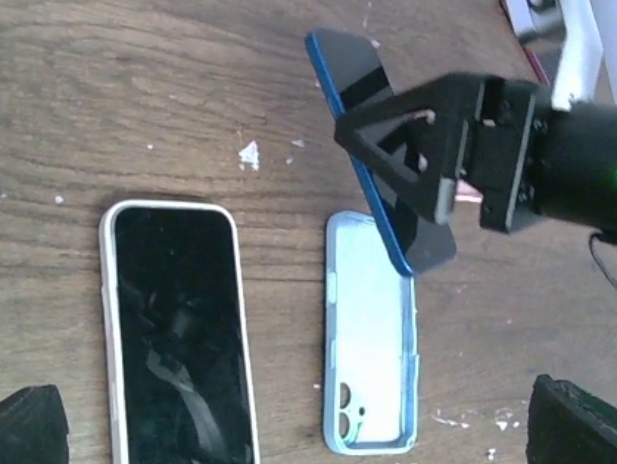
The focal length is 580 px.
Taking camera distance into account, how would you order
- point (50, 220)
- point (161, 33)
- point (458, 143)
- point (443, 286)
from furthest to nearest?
point (443, 286), point (161, 33), point (50, 220), point (458, 143)

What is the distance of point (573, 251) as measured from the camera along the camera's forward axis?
611mm

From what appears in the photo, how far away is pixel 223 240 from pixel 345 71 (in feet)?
0.382

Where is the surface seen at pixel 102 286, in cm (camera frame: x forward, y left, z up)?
(27.5, 9.9, -2.6)

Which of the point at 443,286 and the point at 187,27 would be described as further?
the point at 443,286

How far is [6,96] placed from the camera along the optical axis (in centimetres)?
26.7

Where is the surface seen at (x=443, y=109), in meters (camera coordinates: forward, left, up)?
(0.248, -0.058, 0.053)

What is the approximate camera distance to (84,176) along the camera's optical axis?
285mm

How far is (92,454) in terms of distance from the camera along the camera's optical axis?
262mm

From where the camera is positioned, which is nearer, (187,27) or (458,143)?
(458,143)

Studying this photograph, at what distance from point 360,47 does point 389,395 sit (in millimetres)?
224

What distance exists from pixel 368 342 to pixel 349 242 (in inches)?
2.64

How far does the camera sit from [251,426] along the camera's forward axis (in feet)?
1.001

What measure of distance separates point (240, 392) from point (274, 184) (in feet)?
0.424

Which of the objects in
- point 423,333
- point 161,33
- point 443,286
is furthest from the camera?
point 443,286

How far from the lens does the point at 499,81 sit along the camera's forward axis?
24.2 cm

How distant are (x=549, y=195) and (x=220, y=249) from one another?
16.7cm

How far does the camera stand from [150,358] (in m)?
0.277

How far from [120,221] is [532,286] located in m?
0.402

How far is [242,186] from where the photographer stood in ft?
1.140

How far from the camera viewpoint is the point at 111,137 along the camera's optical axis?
29.8 centimetres

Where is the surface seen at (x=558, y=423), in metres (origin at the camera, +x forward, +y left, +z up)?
(0.085, -0.036, -0.028)

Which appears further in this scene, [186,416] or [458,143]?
[186,416]
